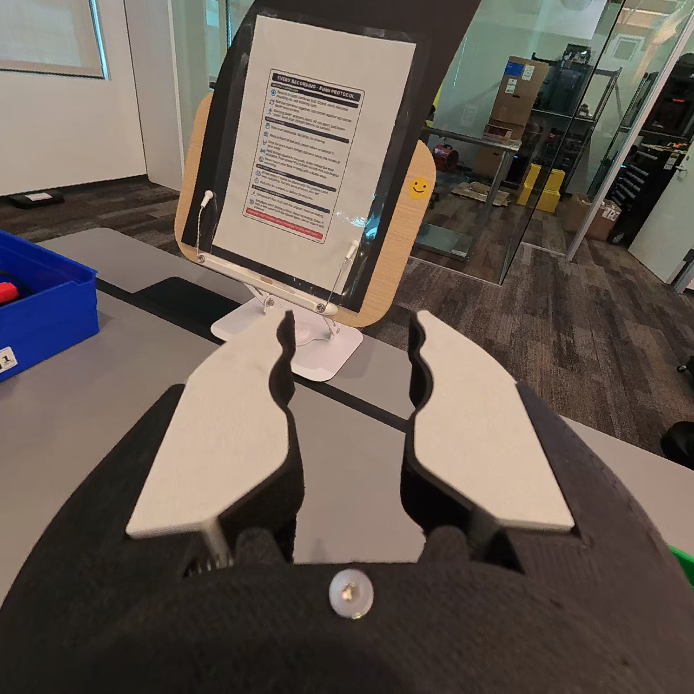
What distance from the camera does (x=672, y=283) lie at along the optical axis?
3399mm

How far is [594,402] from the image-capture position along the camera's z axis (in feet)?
5.893

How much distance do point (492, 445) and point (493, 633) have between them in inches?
1.37

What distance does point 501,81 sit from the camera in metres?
4.725

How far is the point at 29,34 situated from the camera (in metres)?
2.340

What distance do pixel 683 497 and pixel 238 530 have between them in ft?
2.196

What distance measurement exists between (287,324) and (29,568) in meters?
0.080

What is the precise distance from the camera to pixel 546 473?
2.79 inches

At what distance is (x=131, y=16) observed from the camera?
268.7 centimetres

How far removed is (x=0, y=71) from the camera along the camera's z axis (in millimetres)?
2250

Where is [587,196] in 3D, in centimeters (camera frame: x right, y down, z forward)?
(291.8, -181.8, 437.9)

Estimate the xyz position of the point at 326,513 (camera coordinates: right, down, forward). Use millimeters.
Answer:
(-21, 178, 407)

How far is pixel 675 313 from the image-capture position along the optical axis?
2856mm

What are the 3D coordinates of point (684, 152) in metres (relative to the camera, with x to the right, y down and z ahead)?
(3.366, -1.934, 3.557)

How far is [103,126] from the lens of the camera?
2.868 metres

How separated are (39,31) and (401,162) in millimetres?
3341

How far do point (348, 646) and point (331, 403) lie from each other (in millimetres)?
493

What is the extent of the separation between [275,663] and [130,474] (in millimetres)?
44
